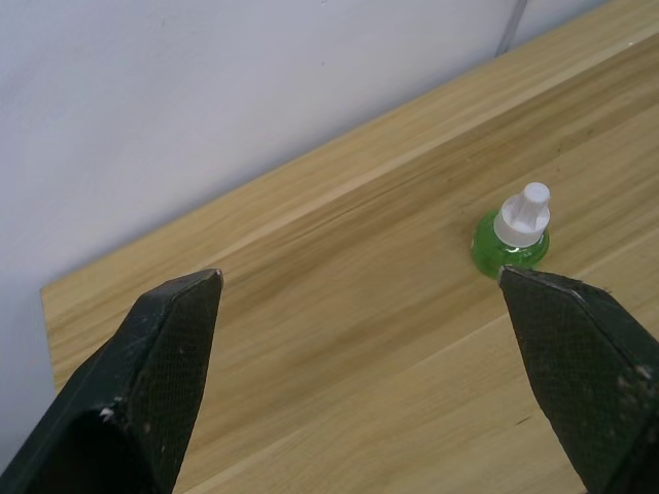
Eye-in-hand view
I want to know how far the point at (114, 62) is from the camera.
22.1 centimeters.
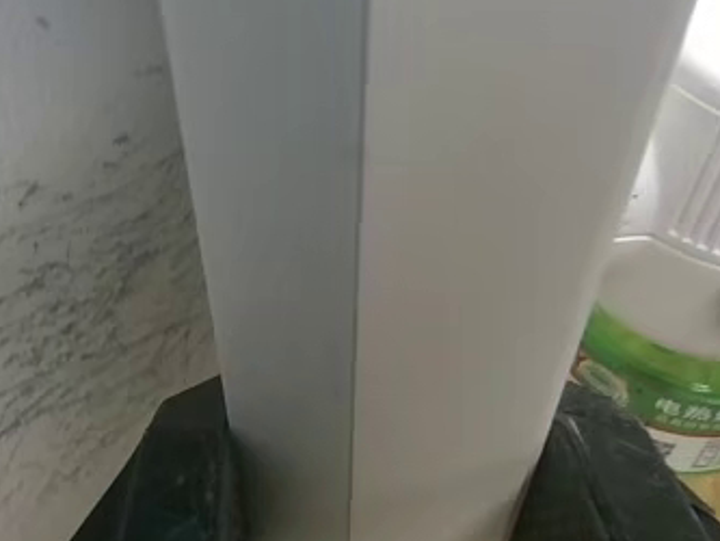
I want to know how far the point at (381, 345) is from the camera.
6.2 centimeters.
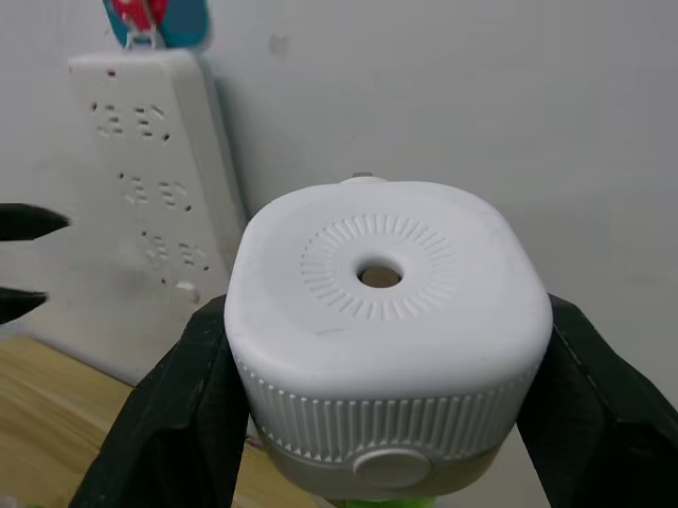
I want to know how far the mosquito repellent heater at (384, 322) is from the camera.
6.5 centimeters.
